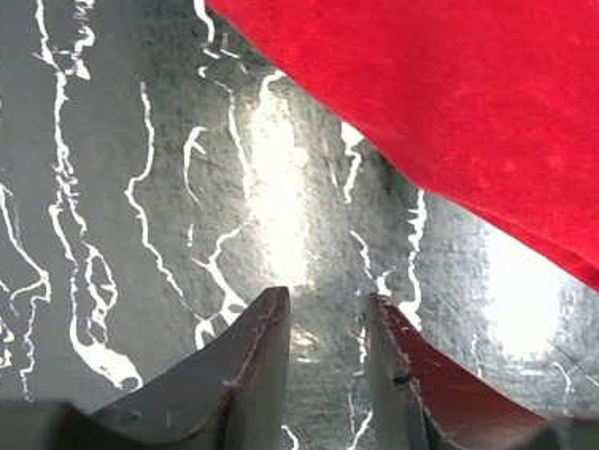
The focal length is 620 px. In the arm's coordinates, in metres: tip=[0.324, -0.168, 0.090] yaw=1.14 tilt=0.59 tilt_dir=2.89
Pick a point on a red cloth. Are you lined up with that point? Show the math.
Red cloth: pixel (580, 37)
Going straight down, the gripper lands at: (355, 223)
Offset right in the image ~ 0.066 m
Offset up in the image ~ 0.064 m
Image right, in the arm's axes = (cos(yaw), sin(yaw)) = (cos(1.14), sin(1.14)) = (0.418, 0.909)
Image up, in the arm's axes = (-sin(yaw), cos(yaw)) = (-0.909, 0.418)
Move = offset right * image right + offset up * image up = 0.066 * (0.418, 0.909) + 0.064 * (-0.909, 0.418) = (-0.031, 0.087) m
New position = tip + move = (0.324, -0.168) + (-0.031, 0.087) = (0.293, -0.081) m
Distance to move = sqrt((-0.031)**2 + 0.087**2) = 0.092 m
Lined up (within 0.02 m)? 0.092 >= 0.02, so no
